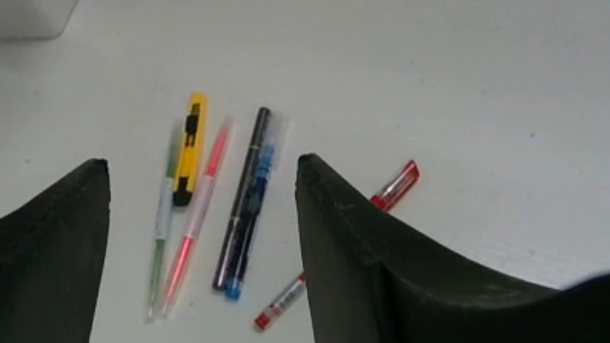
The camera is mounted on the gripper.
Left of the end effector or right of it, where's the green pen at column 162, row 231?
left

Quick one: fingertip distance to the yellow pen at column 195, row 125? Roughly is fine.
It's 32 cm.

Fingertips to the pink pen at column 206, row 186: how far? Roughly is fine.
I'd put it at 29 cm.

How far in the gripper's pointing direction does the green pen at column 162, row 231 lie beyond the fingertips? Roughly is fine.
Close to 12 cm.

